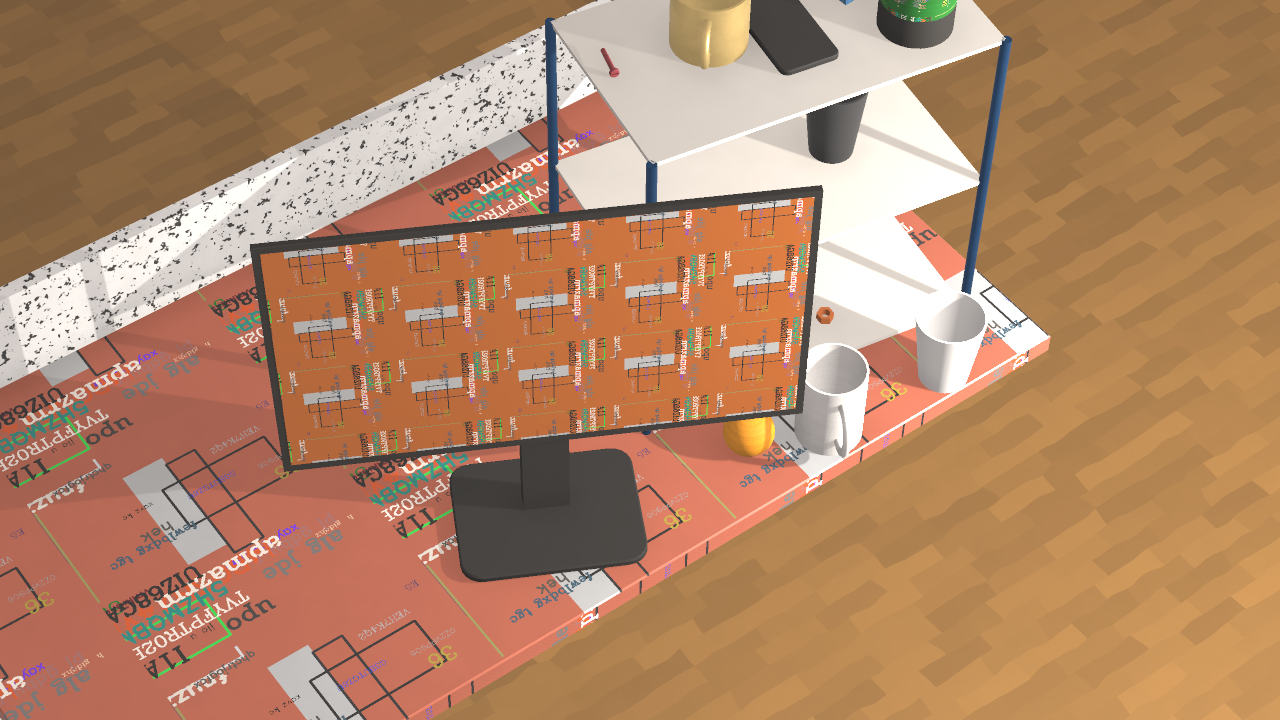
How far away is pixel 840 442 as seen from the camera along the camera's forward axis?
3.078 m

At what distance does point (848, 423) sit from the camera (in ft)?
9.905

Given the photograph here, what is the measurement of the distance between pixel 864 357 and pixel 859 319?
7.44 inches

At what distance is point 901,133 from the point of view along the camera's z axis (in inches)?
123.42

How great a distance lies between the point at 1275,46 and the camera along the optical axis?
4910mm

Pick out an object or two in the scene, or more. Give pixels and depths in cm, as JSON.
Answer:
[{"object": "cup", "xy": [948, 338], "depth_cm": 318.6}]

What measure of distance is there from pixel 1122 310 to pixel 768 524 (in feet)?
2.576

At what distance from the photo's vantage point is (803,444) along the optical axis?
311.1 cm

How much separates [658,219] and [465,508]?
0.532 m

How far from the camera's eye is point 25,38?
16.029ft

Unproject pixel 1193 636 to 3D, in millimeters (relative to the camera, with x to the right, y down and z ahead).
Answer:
(866, 433, 4026)

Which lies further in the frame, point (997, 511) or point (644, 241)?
point (997, 511)

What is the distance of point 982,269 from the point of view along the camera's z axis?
4.527 meters

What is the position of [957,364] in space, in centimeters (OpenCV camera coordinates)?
(38.5, 0.5, 311.9)

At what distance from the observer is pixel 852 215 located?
9.988ft

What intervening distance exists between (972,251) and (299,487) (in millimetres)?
870

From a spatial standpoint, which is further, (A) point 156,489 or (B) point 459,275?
(A) point 156,489
